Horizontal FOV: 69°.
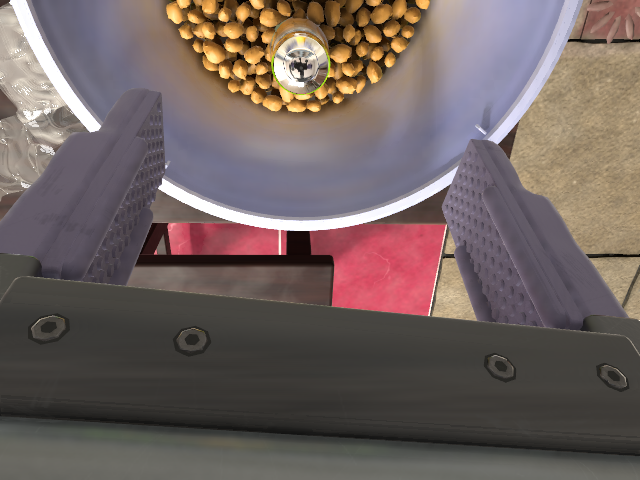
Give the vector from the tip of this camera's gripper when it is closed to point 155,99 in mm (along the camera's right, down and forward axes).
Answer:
(-45, -12, -20)

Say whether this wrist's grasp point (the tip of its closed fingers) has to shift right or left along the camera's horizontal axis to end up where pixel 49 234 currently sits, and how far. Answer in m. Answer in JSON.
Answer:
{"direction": "left", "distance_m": 0.047}

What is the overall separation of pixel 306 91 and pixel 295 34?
31 millimetres

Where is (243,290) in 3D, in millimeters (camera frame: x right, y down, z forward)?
(-89, 59, 541)

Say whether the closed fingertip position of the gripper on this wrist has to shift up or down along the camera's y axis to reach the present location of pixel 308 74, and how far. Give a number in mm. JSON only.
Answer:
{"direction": "up", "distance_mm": 65}

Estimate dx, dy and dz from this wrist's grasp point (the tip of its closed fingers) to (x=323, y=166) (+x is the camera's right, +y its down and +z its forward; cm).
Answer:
(0.4, -1.8, 13.7)

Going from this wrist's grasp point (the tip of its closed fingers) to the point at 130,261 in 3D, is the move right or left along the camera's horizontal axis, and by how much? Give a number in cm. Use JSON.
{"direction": "left", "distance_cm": 4.5}

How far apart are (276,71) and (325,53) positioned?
0.029 meters

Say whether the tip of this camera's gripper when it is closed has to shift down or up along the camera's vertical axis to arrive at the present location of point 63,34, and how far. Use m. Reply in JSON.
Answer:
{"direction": "up", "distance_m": 0.066}

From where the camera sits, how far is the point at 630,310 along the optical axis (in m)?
0.961

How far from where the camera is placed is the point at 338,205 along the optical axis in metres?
0.259

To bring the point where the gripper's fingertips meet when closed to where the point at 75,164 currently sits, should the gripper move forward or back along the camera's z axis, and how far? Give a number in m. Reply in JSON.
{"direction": "back", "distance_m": 0.050}

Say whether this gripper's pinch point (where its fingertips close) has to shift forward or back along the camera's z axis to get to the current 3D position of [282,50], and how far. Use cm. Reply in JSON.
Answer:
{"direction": "forward", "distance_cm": 10.5}

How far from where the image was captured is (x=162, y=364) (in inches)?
2.28

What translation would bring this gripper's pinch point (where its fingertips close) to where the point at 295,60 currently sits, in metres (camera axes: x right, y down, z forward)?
(-0.012, -0.071, 0.104)

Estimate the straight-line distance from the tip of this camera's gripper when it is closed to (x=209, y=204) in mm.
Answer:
108

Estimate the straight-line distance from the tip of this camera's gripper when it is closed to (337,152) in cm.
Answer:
14.9

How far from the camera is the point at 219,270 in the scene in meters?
0.526

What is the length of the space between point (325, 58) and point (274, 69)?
0.096 ft

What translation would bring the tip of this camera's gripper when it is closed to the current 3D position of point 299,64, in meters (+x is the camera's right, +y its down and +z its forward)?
(-0.010, -0.069, 0.105)
